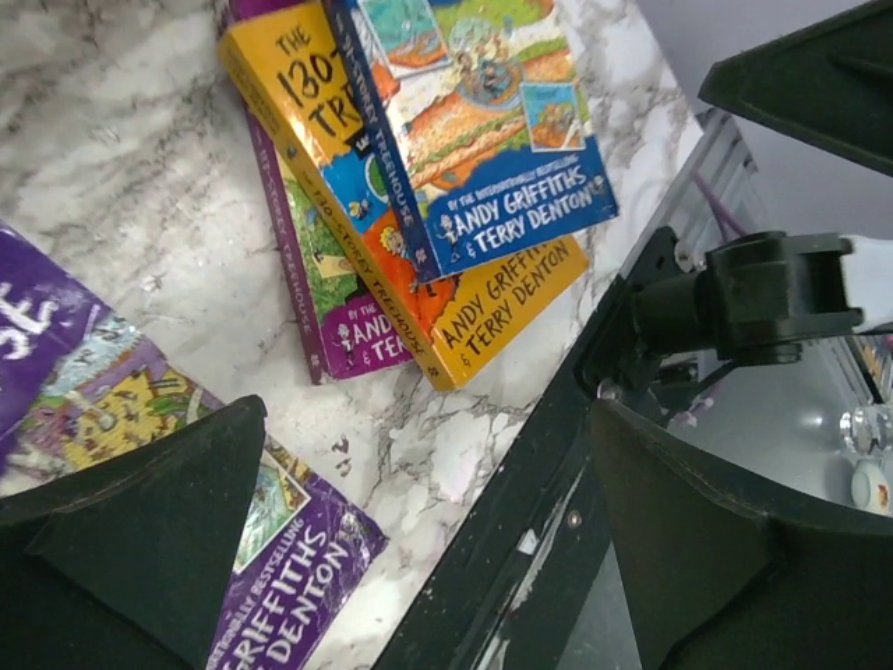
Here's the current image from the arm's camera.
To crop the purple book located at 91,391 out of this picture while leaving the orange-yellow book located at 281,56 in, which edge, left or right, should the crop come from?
left

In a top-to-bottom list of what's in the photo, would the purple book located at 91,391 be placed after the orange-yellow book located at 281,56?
yes

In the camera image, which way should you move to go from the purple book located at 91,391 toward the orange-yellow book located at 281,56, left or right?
right

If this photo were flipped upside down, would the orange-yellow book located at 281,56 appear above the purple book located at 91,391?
no

